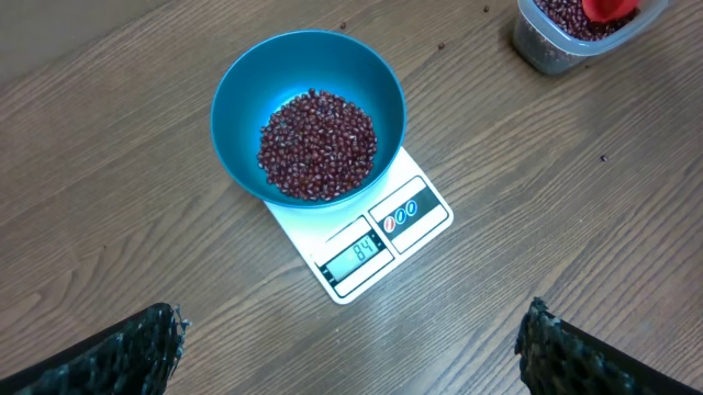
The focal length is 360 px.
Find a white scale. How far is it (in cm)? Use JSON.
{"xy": [355, 237], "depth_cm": 35.9}
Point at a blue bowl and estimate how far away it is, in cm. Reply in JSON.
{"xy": [305, 59], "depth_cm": 34.8}
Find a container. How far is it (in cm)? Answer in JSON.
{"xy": [553, 51], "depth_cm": 38.3}
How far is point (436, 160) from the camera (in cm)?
40.2
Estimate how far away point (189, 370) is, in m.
0.34
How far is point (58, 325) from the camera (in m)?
0.35
